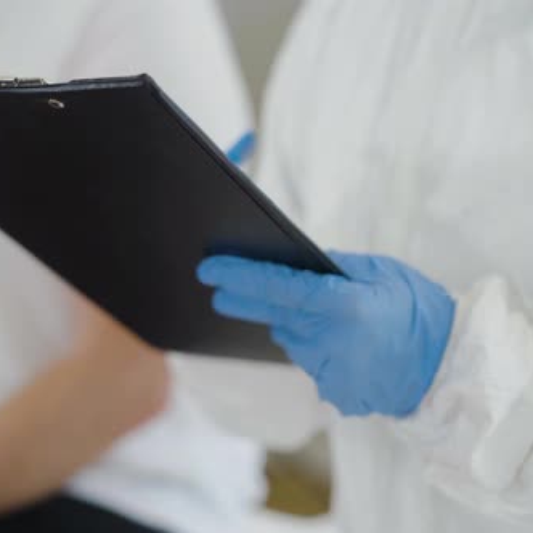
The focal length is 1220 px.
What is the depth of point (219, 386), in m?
1.123
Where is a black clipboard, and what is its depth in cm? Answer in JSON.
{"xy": [100, 195], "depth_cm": 84.2}
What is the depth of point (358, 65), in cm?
99.6
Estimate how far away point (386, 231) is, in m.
0.974
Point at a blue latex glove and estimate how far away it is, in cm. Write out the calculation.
Pixel: (345, 325)
Edge pixels: (198, 270), (439, 360)
Size in the image = √((439 − 198)² + (360 − 270)²) = 257 px
Real size ≈ 18.4 cm
Depth = focal length × real size / size in the image = 1220 × 18.4 / 257 = 87.3 cm
